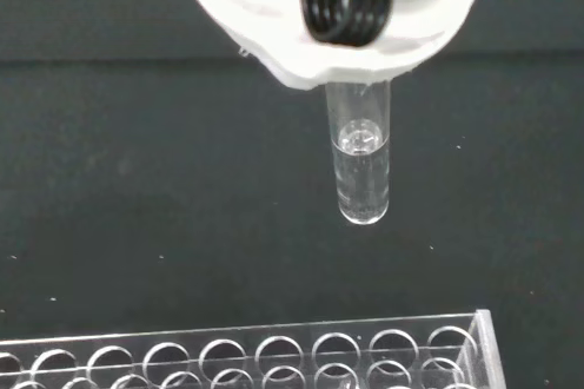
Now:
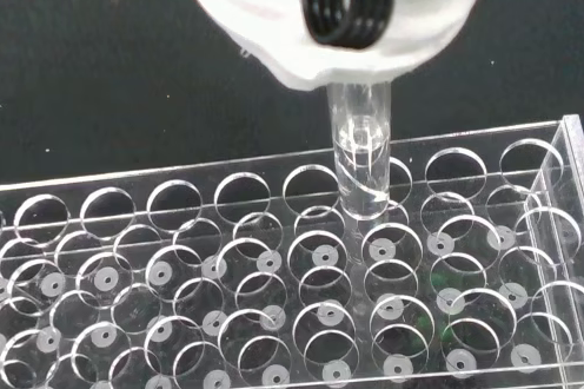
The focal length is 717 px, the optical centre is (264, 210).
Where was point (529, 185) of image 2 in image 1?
[454, 358]
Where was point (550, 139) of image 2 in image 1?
[467, 328]
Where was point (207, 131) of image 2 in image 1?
[193, 291]
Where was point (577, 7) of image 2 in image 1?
[499, 208]
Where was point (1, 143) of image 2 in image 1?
[14, 290]
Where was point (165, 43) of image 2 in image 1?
[161, 212]
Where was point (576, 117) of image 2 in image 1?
[487, 311]
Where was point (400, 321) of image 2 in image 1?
out of view
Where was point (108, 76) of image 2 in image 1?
[111, 237]
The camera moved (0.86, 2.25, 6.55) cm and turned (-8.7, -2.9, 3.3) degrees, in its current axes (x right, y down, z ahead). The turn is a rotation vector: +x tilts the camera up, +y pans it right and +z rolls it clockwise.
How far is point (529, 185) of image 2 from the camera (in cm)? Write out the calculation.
Same point in image 1: (454, 358)
Lens distortion: small
Corrected for the turn = (454, 358) rotated by (8.7, 2.9, -3.3) degrees = (495, 236)
Shift in y = 236 - 185 = 51 px
Pixels from centre = 236 - 210 = 26 px
Depth = (focal length × move down - pixels from centre × move ahead) / shift = (717 × 2.25 - 26 × 6.55) / 51 = (1613.25 - 170.3) / 51 = 1442.95 / 51 = 28.3 cm
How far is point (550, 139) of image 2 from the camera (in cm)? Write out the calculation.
Same point in image 1: (467, 328)
Lens distortion: small
Corrected for the turn = (467, 328) rotated by (8.7, 2.9, -3.3) degrees = (507, 206)
Shift in y = 206 - 139 = 67 px
Pixels from centre = 206 - 210 = -4 px
Depth = (focal length × move down - pixels from centre × move ahead) / shift = (717 × 2.25 - (-4) × 6.55) / 67 = (1613.25 - (-26.2)) / 67 = 1639.45 / 67 = 24.5 cm
